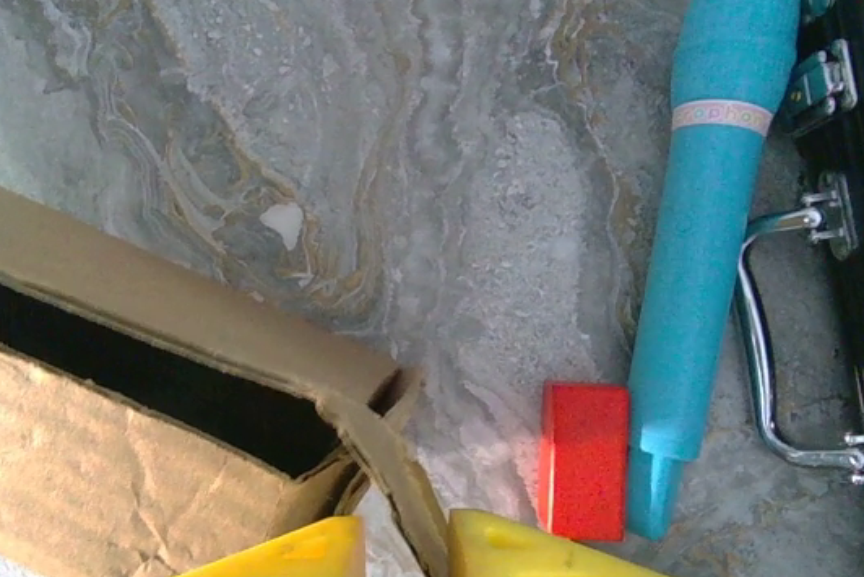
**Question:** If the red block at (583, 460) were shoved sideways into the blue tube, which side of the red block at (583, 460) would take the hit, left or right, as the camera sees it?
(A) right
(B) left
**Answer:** A

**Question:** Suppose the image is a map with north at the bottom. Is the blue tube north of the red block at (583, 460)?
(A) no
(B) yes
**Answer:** A

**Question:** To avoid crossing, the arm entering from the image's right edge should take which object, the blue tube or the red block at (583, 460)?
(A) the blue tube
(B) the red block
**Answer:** A

